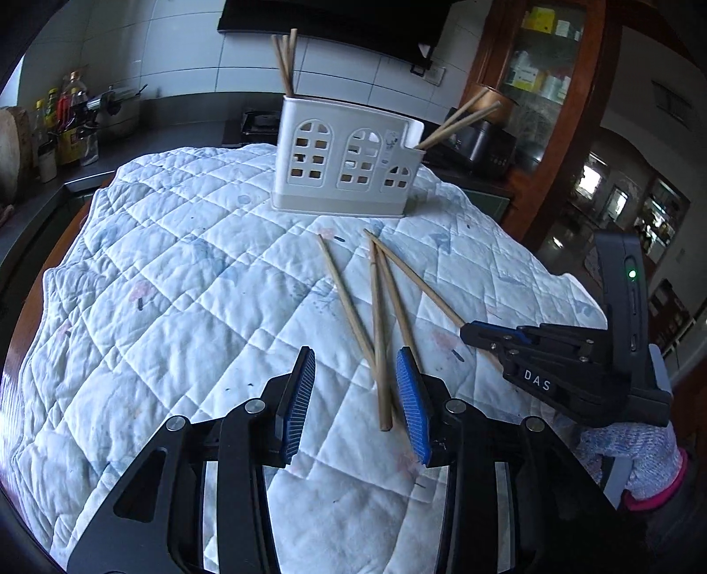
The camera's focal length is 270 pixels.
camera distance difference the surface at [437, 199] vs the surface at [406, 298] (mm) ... 243
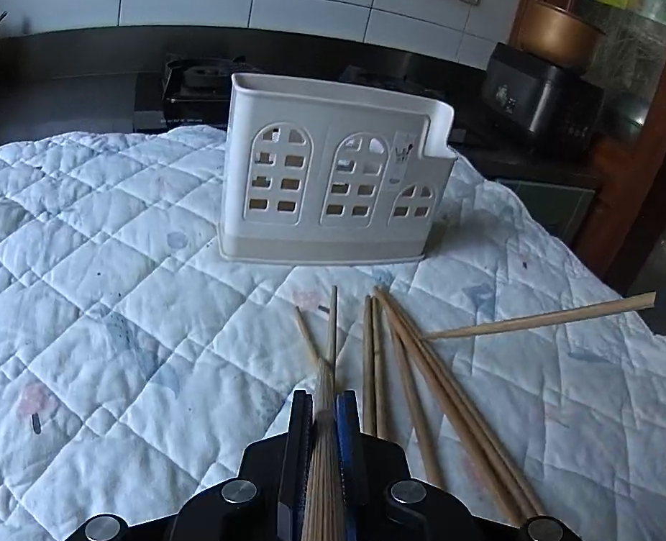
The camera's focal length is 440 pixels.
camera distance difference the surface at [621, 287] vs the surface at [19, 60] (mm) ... 414
